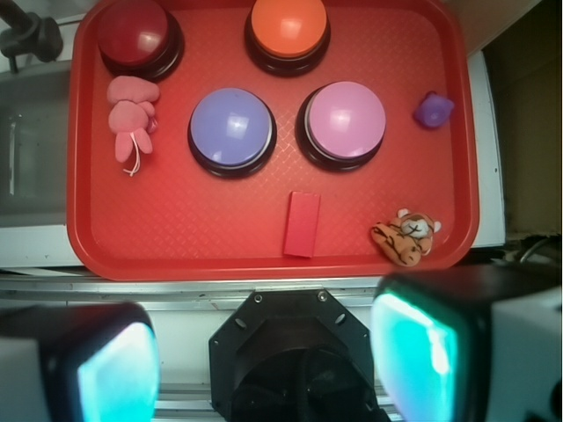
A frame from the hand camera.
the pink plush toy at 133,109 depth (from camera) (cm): 26.4
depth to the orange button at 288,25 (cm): 26.3
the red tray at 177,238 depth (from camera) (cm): 28.7
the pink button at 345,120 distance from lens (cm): 26.2
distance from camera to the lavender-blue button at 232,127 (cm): 25.8
